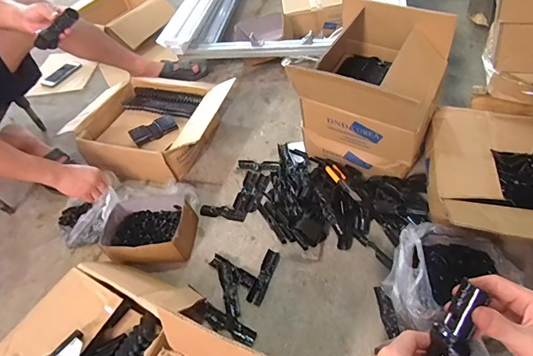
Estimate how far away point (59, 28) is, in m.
0.870
